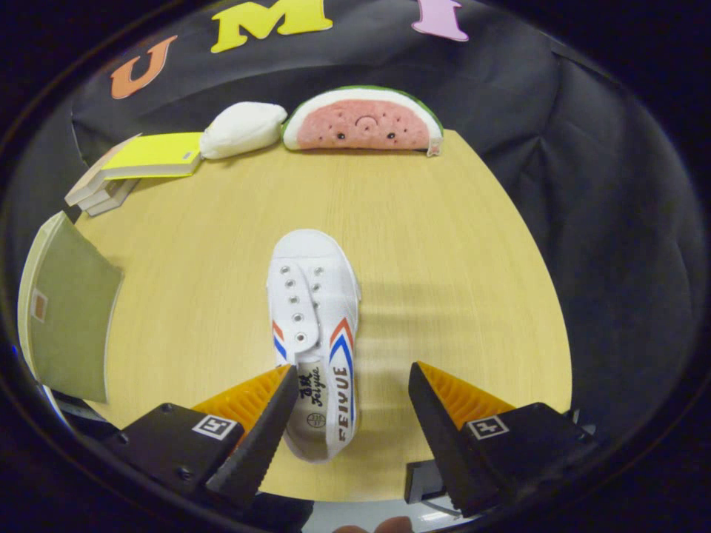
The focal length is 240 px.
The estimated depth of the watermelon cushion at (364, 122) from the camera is 341 mm.
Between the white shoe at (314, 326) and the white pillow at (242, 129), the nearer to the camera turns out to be the white shoe.
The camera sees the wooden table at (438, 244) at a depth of 283 mm.
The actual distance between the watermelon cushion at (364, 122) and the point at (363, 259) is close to 287 mm.
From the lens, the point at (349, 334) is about 176 mm away.
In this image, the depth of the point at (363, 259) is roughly 268 mm.
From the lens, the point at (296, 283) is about 190 mm away.
